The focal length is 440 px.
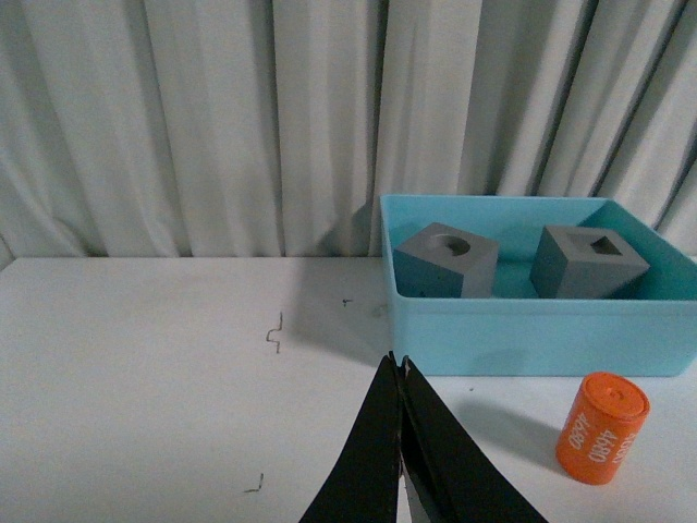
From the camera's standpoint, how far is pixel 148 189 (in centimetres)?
56.0

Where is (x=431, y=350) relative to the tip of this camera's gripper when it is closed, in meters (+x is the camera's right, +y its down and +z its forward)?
(0.071, 0.058, 0.317)

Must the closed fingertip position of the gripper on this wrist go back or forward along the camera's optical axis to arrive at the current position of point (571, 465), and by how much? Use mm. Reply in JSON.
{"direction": "forward", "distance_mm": 243}

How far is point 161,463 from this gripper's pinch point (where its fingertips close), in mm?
335

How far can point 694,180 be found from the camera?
57.8cm

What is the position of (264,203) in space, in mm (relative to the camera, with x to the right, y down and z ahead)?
(-113, -86, 582)

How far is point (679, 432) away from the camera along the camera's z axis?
1.266ft

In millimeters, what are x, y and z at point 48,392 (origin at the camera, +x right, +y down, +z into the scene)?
(-292, 121, 419)

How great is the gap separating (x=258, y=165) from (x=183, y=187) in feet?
0.334

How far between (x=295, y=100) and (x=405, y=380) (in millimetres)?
465

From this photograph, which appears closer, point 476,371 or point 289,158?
point 476,371

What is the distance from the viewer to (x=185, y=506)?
327mm

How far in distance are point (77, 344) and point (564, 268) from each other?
0.542 meters

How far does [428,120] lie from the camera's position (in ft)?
1.677

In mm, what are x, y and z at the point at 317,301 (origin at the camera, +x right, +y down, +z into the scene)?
(-39, 42, 545)

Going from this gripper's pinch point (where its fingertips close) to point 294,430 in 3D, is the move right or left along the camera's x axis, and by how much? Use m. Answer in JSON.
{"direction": "left", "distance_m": 0.057}

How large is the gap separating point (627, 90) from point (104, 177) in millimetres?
641

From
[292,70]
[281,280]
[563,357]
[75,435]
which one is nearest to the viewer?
[75,435]

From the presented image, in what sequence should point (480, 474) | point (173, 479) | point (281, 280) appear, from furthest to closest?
point (281, 280), point (173, 479), point (480, 474)

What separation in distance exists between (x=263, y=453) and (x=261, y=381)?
8.3 centimetres

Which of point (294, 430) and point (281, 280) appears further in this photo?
point (281, 280)

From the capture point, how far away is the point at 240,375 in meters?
0.443

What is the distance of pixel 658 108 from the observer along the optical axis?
51.2 cm

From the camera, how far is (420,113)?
0.502 metres

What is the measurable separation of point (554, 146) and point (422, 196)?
0.182 m

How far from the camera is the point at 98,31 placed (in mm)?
449
